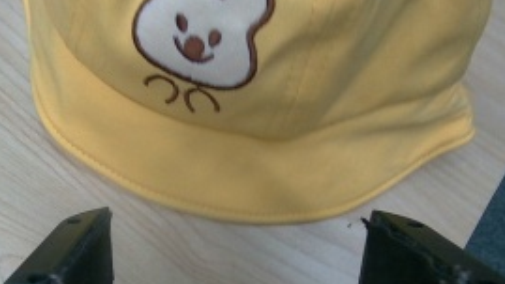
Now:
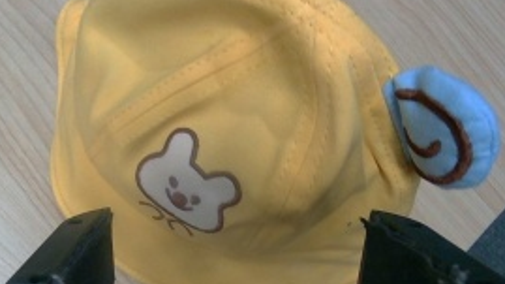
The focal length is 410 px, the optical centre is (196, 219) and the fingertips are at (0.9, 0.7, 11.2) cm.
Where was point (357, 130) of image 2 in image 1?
out of view
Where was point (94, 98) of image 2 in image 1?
out of view
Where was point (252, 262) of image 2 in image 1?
[298, 147]
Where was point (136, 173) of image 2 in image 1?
[132, 33]
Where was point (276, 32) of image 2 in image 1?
out of view
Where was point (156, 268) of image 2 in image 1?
[183, 182]
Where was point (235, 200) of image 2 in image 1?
[268, 12]
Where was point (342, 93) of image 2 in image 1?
out of view
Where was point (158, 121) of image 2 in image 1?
out of view
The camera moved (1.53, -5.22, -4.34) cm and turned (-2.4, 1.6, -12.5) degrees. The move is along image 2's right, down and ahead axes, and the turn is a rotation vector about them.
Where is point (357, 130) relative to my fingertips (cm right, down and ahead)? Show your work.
In image 1: out of view, so can't triangulate
Estimated depth ~ 14.2 cm
Right of the camera = (x - centre x) * depth / focal length = (357 - 196) * 14.2 / 410 = 5.6 cm
Down from the camera = (y - centre y) * depth / focal length = (130 - 219) * 14.2 / 410 = -3.1 cm
Offset = (right, down, depth) - fingertips = (5.6, -3.1, 14.2) - (0.9, 0.7, 11.2) = (4.7, -3.8, 3.0) cm
Between the fingers? no
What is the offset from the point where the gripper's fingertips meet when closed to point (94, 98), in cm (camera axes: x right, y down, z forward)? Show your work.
In image 1: out of view, so can't triangulate
Estimated depth ~ 18.1 cm
Right of the camera = (x - centre x) * depth / focal length = (94 - 196) * 18.1 / 410 = -4.5 cm
Down from the camera = (y - centre y) * depth / focal length = (98 - 219) * 18.1 / 410 = -5.3 cm
Offset = (right, down, depth) - fingertips = (-4.5, -5.3, 18.1) - (0.9, 0.7, 11.2) = (-5.4, -6.0, 6.9) cm
Between the fingers? no
